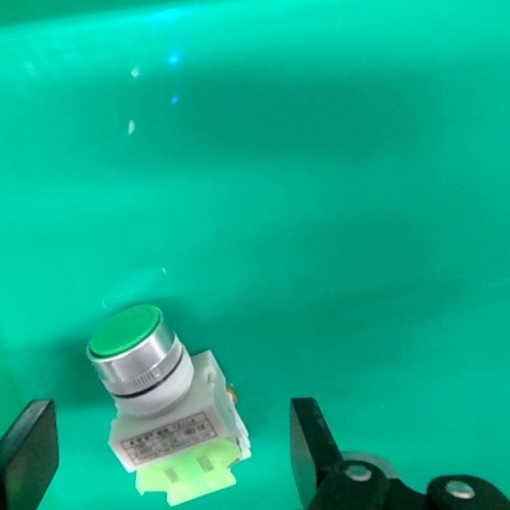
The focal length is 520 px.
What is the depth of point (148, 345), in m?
0.157
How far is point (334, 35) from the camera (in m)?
0.144
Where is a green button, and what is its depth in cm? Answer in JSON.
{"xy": [132, 325], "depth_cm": 16.7}
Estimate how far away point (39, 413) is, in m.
0.144
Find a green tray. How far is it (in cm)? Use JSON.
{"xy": [338, 142], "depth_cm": 15.6}
